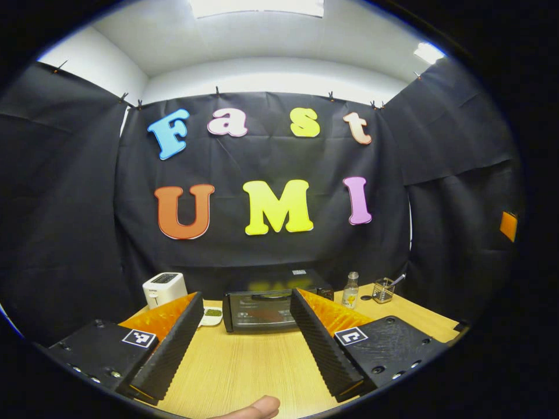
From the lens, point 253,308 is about 457 mm away.
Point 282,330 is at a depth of 484 mm.
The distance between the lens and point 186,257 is 745 mm.
